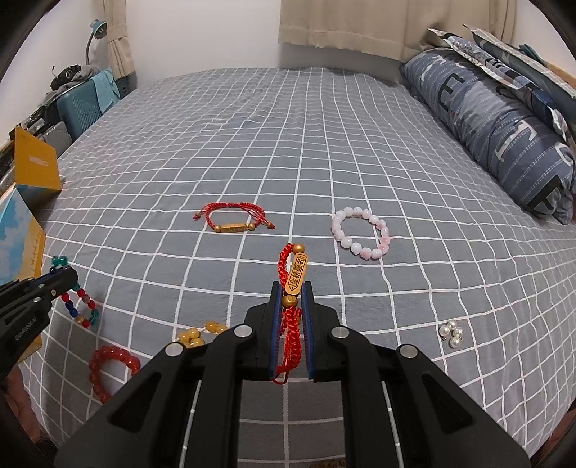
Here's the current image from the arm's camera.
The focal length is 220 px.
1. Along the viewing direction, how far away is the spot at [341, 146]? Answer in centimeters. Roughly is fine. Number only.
42
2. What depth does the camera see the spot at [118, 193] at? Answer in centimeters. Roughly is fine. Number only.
29
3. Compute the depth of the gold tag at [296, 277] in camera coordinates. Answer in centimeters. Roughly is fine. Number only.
12
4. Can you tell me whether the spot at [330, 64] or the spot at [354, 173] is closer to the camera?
spot at [354, 173]
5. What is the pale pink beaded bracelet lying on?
The grey checked fabric
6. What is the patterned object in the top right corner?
It is a dark blue-grey patterned pillow or folded bedding.
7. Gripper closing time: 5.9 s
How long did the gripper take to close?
The gripper took 5.9 s to close.
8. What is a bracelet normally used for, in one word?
Adornment
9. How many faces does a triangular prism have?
Five faces
